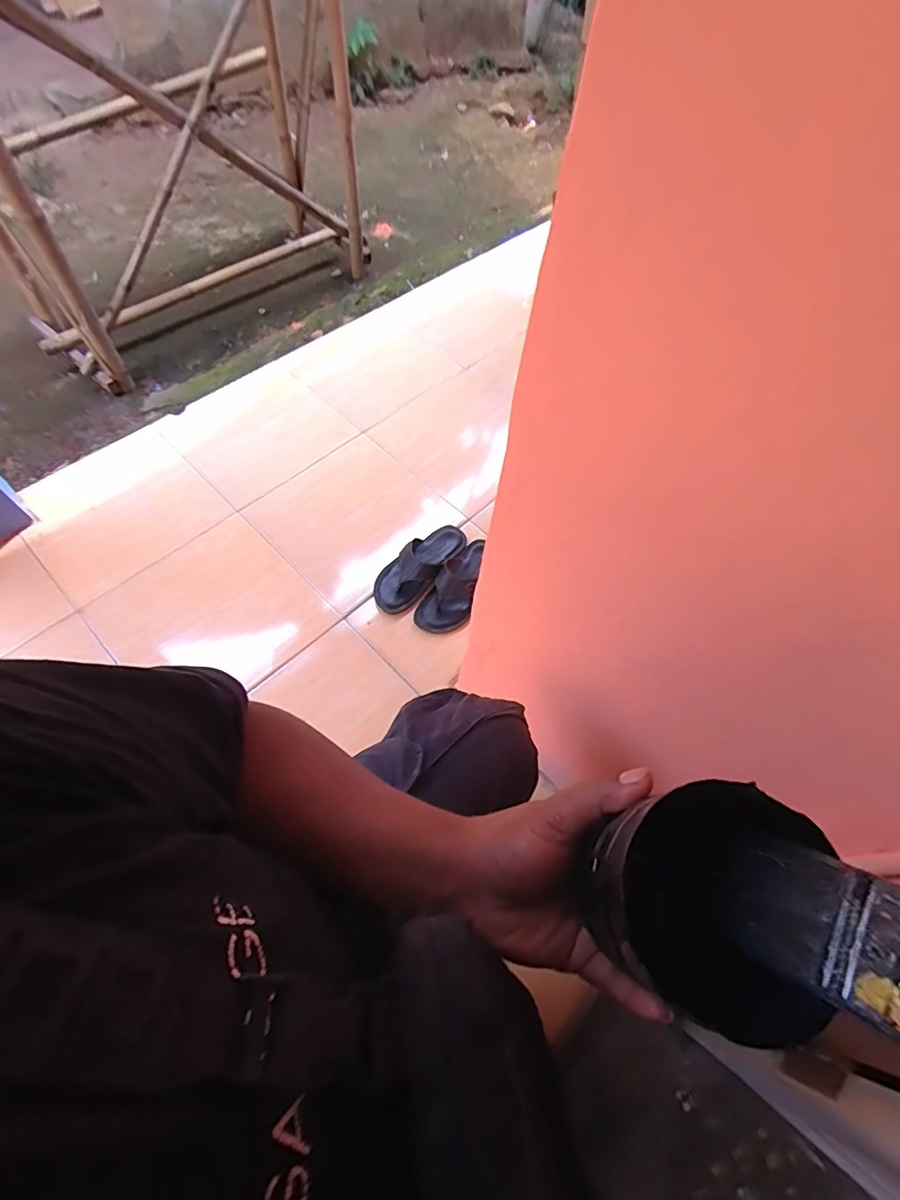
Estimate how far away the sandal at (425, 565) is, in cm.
122.7
